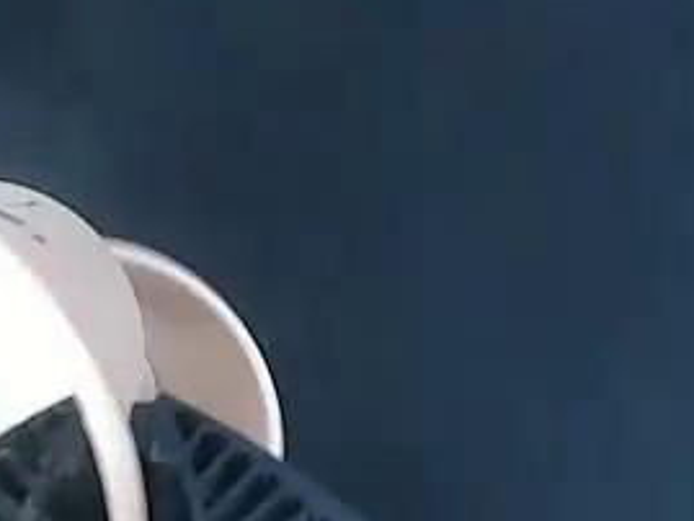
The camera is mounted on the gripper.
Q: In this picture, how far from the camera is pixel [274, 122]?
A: Approximately 30.6 centimetres.
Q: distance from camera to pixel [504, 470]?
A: Approximately 32.3 centimetres.
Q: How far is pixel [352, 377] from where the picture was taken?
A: Approximately 31.1 centimetres.
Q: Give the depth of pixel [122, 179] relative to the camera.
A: Approximately 29.5 centimetres.
